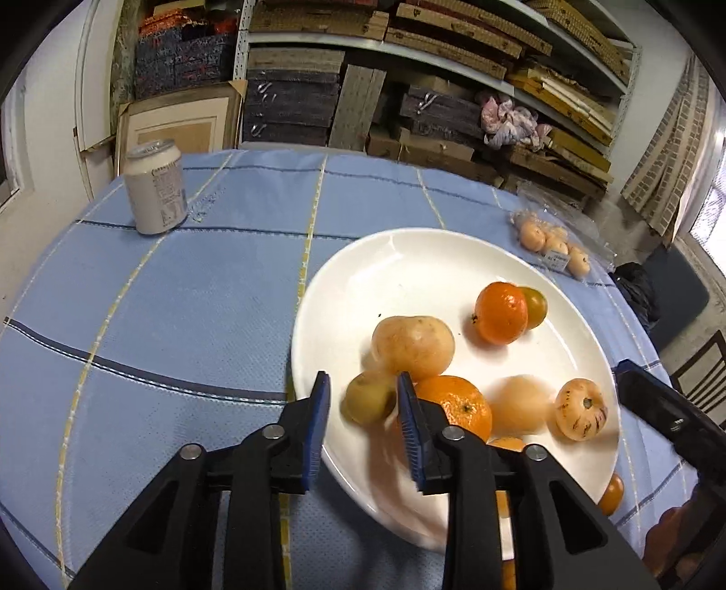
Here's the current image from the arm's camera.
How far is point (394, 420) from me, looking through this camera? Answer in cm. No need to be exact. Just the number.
14

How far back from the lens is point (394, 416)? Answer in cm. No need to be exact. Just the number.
14

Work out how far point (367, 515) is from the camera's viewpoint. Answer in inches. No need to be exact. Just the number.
5

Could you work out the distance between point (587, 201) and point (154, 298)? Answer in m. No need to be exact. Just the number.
1.91

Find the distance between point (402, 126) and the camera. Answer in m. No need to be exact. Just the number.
1.02

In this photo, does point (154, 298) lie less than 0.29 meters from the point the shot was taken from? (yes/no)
yes

